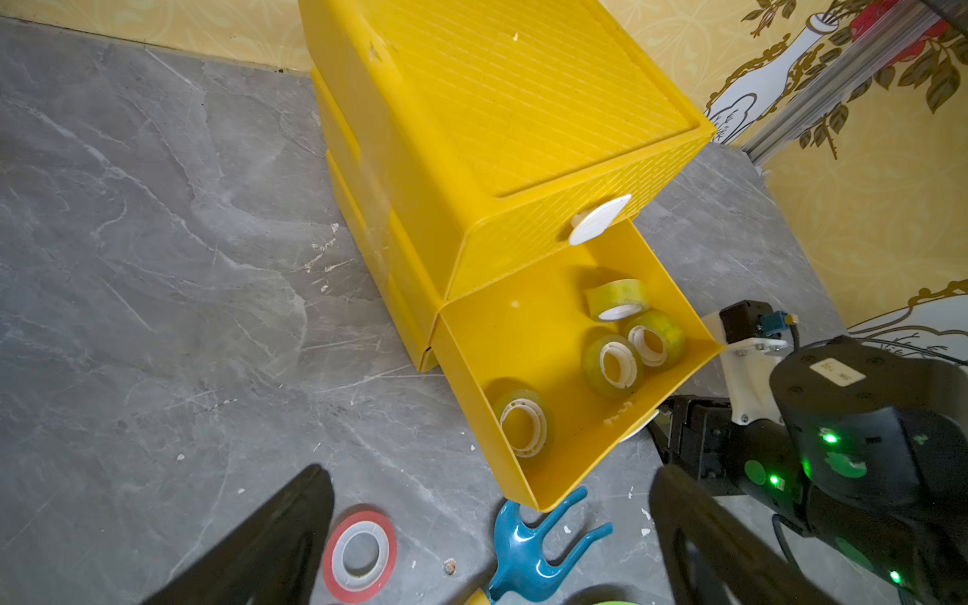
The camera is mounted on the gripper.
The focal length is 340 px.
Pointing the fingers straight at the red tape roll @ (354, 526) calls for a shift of 10.1 cm left and 17.8 cm down.
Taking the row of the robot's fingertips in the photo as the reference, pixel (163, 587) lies below it.
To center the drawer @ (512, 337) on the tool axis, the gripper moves 2.2 cm right and 6.8 cm down.
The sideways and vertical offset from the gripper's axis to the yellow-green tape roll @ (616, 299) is 10.8 cm right and 4.2 cm down.
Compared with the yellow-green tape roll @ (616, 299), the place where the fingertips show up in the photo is lower.
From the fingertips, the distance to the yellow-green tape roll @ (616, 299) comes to 21.8 cm.
